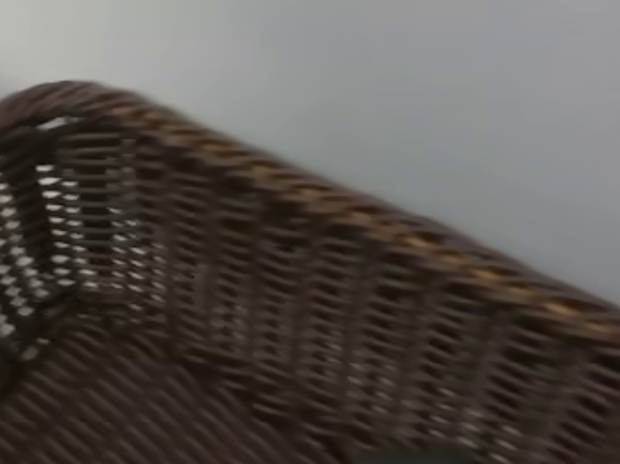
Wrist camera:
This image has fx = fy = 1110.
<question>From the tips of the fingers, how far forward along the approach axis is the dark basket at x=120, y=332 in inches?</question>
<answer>12.4in</answer>
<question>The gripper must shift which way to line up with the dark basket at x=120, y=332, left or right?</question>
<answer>left</answer>
